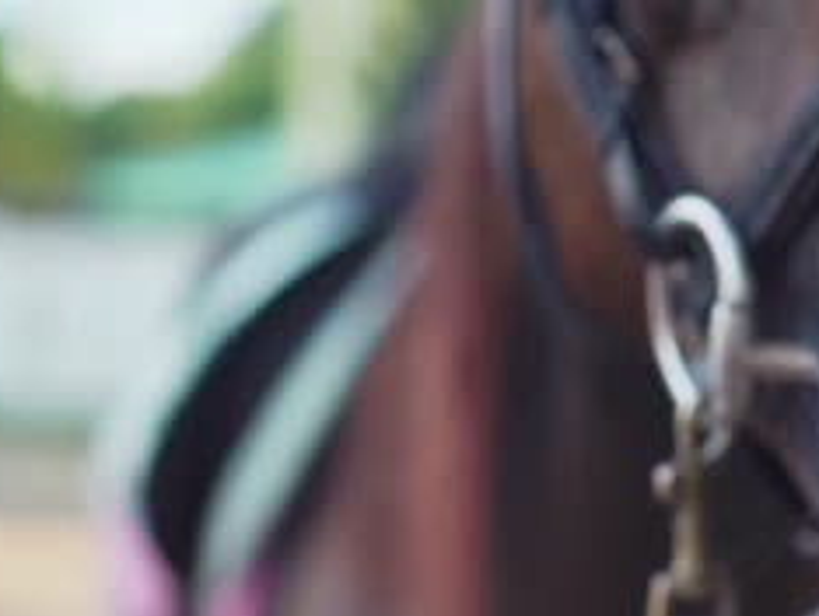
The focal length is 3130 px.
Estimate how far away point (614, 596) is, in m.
1.116
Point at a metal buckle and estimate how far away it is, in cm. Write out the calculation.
Location: (722, 330)
Edge pixels: (680, 197), (736, 428)
Apparent size = √((736 - 680)² + (428 - 197)²) = 238 px
Physical size ≈ 7.0 cm
Depth = focal length × physical size / apparent size = 3130 × 7.0 / 238 = 92.1 cm
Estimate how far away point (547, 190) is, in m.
1.051
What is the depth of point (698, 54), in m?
0.948
